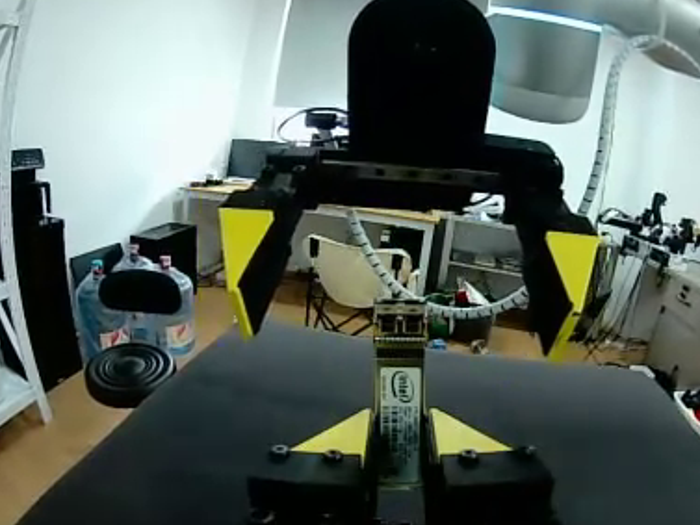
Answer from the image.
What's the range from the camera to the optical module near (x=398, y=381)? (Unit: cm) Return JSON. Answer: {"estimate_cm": 11}
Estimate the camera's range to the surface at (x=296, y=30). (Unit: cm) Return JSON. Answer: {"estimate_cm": 289}
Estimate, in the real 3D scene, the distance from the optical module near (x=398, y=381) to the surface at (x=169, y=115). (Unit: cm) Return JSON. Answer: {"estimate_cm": 281}
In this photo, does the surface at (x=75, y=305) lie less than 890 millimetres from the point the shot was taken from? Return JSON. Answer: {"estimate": false}
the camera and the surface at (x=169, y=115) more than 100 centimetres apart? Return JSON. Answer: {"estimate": true}
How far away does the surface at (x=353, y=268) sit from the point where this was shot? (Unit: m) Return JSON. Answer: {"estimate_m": 1.69}
